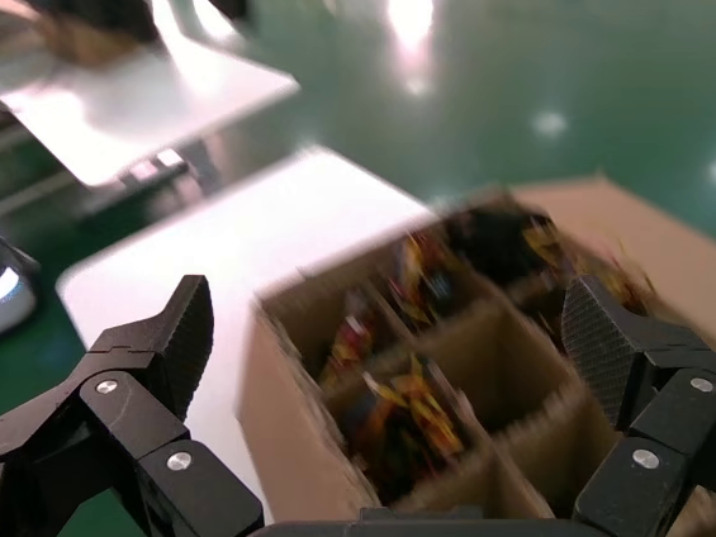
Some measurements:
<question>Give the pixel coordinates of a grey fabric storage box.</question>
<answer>Grey fabric storage box not found.</answer>
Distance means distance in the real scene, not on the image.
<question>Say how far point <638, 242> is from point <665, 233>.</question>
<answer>About 3.9 cm.</answer>
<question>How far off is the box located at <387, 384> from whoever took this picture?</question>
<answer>About 39.5 cm.</answer>
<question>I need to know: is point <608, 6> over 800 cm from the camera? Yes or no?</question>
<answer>No.</answer>
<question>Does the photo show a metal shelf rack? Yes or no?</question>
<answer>No.</answer>
